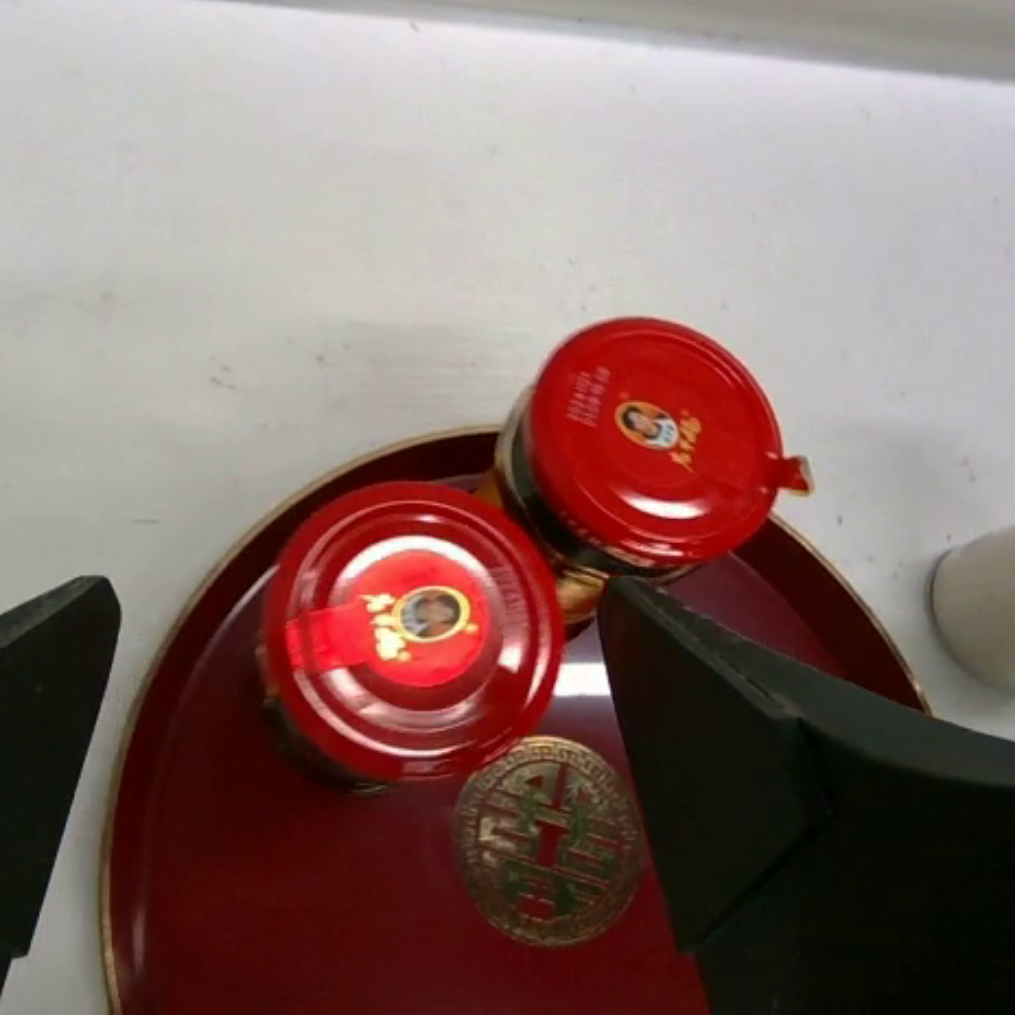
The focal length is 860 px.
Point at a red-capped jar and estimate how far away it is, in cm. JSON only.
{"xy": [410, 644], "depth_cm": 18.1}
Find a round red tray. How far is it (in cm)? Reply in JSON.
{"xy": [263, 889], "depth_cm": 28.3}
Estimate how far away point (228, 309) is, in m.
0.36
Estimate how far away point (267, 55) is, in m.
0.41
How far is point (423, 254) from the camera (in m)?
0.38
